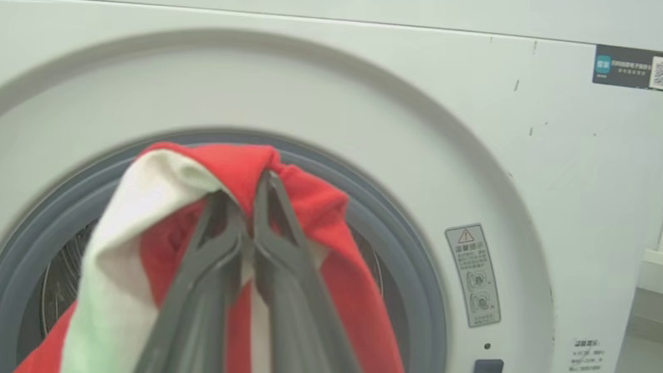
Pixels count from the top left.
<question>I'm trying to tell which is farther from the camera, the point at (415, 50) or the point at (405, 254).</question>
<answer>the point at (405, 254)</answer>
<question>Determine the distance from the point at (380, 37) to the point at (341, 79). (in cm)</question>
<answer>3 cm</answer>
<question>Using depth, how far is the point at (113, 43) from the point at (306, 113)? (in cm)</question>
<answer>13 cm</answer>
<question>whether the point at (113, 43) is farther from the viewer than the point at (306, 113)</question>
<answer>no</answer>
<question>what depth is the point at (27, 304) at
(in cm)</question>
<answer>25 cm</answer>
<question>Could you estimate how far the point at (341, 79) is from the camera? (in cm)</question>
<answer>27 cm</answer>
